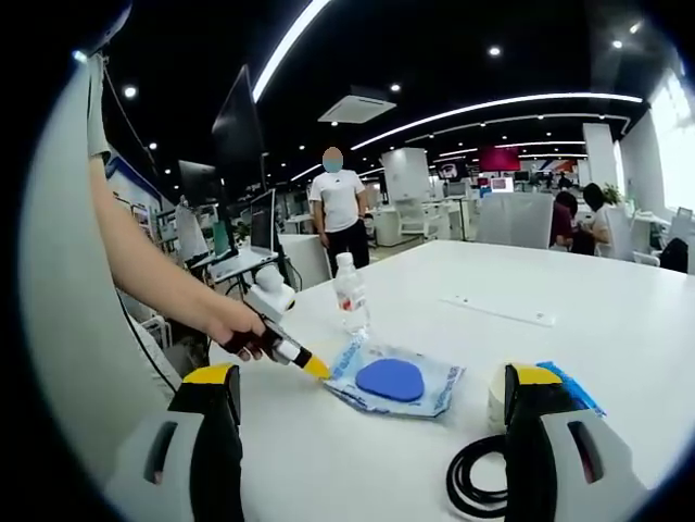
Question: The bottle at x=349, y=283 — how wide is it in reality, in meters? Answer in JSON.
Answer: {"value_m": 0.056}

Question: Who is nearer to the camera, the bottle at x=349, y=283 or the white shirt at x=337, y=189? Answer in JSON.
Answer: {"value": "bottle"}

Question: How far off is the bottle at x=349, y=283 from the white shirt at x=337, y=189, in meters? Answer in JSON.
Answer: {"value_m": 1.581}

